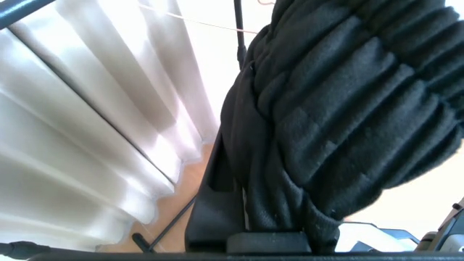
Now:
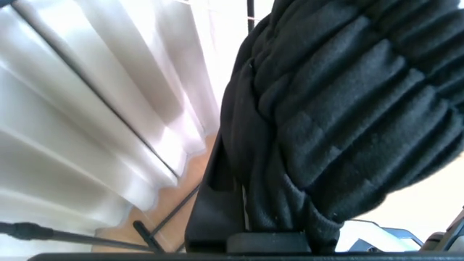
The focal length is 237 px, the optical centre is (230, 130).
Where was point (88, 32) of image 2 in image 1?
[81, 49]
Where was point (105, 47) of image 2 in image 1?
[98, 63]
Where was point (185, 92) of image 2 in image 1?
[181, 102]
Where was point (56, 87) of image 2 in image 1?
[52, 104]
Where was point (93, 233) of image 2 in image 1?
[93, 249]
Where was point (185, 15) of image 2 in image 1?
[178, 27]
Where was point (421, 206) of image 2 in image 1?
[417, 205]
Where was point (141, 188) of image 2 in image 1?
[139, 200]
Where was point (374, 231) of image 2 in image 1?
[373, 233]
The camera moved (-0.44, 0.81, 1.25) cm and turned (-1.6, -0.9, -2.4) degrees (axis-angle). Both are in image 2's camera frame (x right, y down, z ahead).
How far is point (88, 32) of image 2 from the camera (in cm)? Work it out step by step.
In image 1: (81, 49)
Lens distortion: small
Without the rotation = (81, 49) rotated by (1.6, 0.9, 2.4) degrees = (88, 36)
Shift in y = 36 - 32 = 4 px, too small to triangulate
Depth: about 65.0 cm
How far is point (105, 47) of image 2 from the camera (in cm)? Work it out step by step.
In image 1: (98, 63)
Lens distortion: small
Without the rotation = (98, 63) rotated by (1.6, 0.9, 2.4) degrees = (105, 51)
Shift in y = 51 - 47 = 4 px, too small to triangulate
Depth: about 72.6 cm
